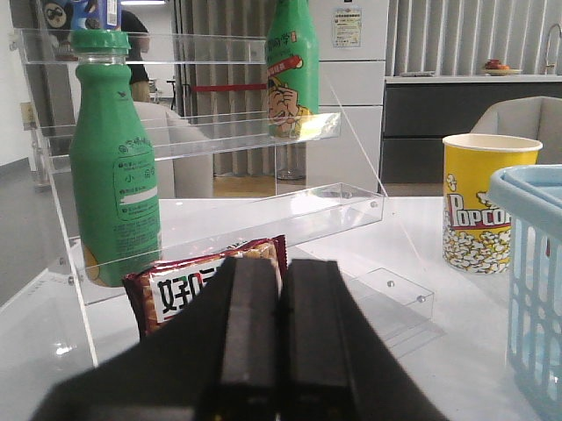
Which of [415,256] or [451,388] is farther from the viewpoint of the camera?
[415,256]

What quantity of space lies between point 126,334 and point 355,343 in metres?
0.450

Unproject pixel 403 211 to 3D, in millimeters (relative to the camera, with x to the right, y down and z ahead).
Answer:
(241, 41, 853)

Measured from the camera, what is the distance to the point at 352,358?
0.074 meters

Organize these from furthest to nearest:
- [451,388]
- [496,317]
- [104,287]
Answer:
[496,317] → [451,388] → [104,287]

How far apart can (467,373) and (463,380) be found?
0.012 m

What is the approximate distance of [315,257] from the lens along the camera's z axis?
0.656 meters

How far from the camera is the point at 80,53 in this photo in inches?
12.63

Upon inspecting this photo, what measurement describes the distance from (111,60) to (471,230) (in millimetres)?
480

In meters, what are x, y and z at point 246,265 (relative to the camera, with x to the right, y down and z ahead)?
(-0.009, 0.019, 0.108)

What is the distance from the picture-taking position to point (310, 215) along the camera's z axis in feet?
1.537

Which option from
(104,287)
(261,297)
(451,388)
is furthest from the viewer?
(451,388)

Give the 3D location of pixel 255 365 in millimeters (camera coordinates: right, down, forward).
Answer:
(-4, 29, 73)

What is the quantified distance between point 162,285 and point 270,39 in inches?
12.52

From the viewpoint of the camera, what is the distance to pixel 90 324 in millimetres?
492

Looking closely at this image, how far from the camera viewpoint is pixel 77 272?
0.336 m

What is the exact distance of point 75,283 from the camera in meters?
0.324

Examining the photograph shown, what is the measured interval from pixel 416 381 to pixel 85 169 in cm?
34.0

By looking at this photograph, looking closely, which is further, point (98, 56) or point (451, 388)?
point (451, 388)

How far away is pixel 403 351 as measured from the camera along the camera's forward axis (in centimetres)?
43.9

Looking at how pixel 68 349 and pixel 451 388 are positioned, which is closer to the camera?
pixel 451 388

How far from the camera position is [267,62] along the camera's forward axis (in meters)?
0.522

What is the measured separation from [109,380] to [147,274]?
0.278 meters
